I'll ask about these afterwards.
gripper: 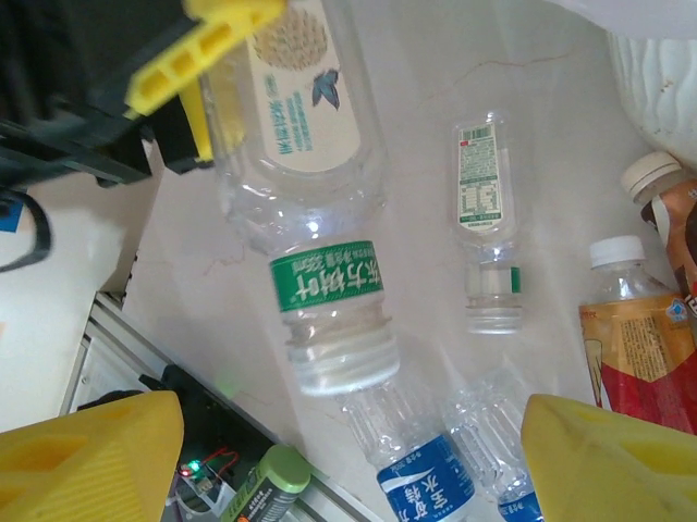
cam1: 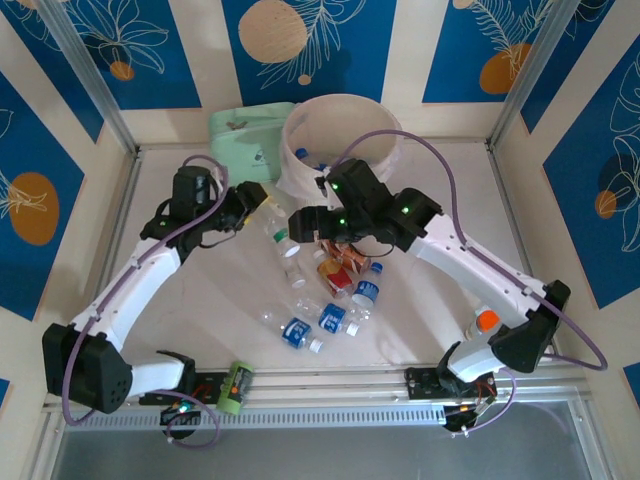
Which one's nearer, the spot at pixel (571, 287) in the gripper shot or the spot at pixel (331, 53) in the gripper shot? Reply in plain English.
The spot at pixel (331, 53) in the gripper shot is the nearer one.
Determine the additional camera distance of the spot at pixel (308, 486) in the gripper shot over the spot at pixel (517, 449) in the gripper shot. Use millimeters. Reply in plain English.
It's 145 millimeters deeper.
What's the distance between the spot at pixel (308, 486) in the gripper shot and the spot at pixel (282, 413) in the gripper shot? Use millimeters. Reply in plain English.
About 75 millimeters apart.
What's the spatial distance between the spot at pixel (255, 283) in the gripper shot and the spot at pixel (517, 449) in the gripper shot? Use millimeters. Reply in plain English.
Somewhere around 316 millimeters.
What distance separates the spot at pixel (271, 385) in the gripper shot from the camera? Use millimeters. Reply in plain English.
Its depth is about 462 millimeters.
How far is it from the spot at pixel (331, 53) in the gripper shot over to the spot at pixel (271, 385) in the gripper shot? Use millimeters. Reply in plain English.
Just about 386 millimeters.
